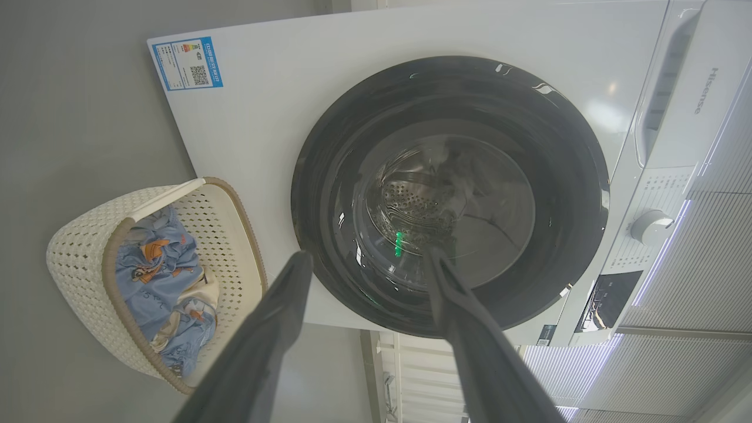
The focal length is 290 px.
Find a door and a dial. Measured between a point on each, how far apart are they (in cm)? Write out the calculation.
Door: at (328, 135), depth ≈ 40.9 cm
Dial: at (649, 225), depth ≈ 41.9 cm
Difference across the image ≈ 49.5 cm
Depth difference = 41.9 - 40.9 = 1.0 cm
Total distance = √(difference across the image² + depth difference²) = √(49.5² + 1.0²) = 49.5 cm
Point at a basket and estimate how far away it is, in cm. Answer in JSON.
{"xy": [76, 247], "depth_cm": 30.4}
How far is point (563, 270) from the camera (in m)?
0.450
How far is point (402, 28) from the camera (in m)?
0.353
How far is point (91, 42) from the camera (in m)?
0.361
